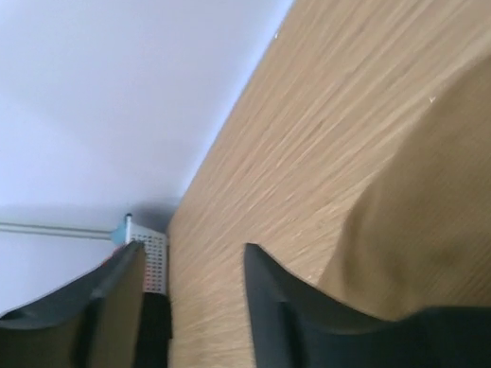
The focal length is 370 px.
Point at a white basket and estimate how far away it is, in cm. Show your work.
Position in the image: (156, 243)
Opposite edges: (146, 228), (146, 291)
Size in pixels = 291 − 228 = 63 px
Actual size ≈ 15.2 cm
Distance from the camera = focal length × actual size ÷ size in pixels = 370 × 15.2 ÷ 63 = 89.3 cm
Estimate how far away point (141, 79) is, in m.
0.518
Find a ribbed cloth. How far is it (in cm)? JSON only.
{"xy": [419, 244], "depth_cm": 19.7}
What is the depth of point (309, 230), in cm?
31.2
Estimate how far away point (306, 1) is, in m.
0.359
